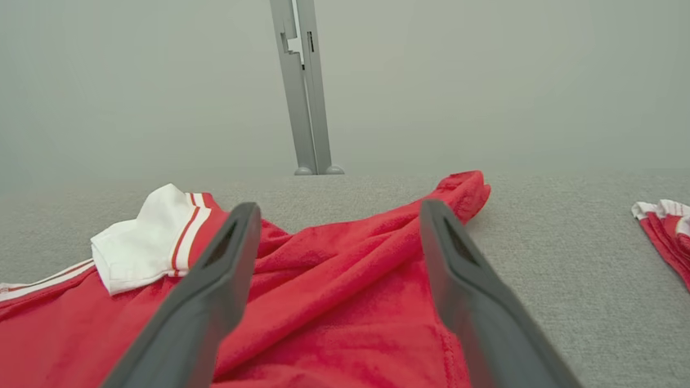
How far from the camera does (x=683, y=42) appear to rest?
0.621 metres

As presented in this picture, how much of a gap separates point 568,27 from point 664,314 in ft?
1.733

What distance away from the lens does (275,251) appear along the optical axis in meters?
0.294

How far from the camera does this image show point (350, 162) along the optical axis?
812 millimetres

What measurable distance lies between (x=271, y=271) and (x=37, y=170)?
0.978 m

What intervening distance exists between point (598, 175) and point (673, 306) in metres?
0.207

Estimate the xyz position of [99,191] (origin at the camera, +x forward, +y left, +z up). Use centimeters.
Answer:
(51.0, 32.1, 0.3)

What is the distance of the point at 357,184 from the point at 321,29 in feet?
1.222

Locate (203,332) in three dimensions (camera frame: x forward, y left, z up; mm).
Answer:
(74, 26, -26)

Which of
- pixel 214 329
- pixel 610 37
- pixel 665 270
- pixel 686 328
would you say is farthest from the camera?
pixel 610 37

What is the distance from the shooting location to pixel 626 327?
253mm

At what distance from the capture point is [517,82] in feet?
2.251

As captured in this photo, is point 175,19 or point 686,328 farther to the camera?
point 175,19

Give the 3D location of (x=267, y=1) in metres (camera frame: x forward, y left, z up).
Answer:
(0.688, 0.135, 0.338)

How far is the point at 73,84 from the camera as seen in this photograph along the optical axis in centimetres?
82.6

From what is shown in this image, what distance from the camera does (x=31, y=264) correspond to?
1.198 feet

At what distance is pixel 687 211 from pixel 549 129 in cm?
41.0

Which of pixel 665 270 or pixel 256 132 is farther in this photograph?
pixel 256 132

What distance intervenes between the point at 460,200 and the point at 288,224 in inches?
6.22

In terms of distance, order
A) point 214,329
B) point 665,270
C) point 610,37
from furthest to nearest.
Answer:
point 610,37 → point 665,270 → point 214,329

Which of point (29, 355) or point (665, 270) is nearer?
point (29, 355)

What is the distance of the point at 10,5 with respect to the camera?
2.490 ft

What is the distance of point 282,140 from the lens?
81.0cm
